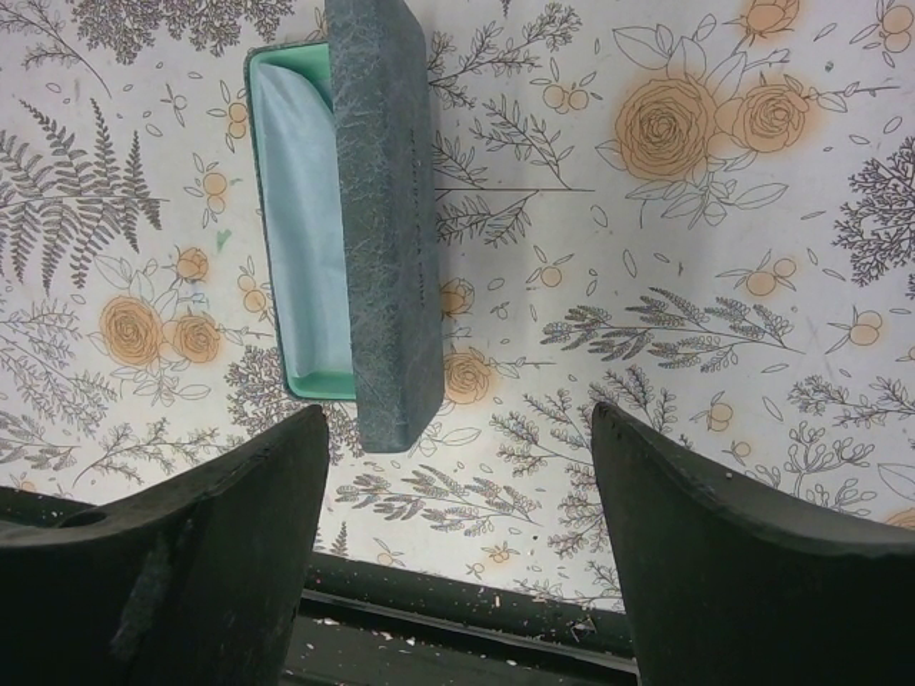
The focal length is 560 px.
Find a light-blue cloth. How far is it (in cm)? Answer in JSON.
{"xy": [293, 122], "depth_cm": 24.5}
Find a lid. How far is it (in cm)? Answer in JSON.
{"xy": [373, 60], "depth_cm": 17.0}
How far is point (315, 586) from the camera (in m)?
0.327
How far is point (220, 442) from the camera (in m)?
0.312
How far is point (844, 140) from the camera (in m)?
0.221
